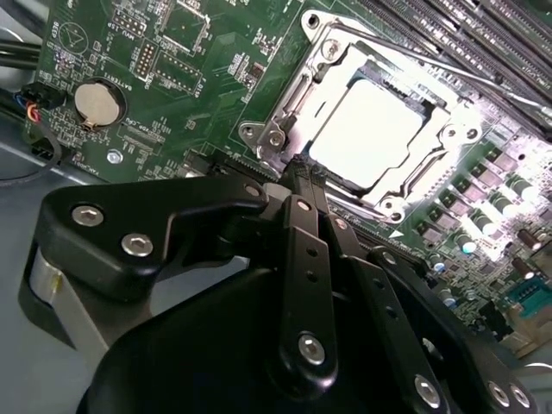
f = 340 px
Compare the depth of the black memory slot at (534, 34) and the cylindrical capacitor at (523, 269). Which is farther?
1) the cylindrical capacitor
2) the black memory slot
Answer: 1
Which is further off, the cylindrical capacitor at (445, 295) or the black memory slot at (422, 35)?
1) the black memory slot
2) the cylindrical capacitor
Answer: 2
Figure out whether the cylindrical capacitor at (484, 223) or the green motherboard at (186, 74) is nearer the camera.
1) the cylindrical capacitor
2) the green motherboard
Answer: 2
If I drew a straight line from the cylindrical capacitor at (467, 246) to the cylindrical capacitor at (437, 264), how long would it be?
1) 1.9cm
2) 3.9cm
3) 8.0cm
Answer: 1
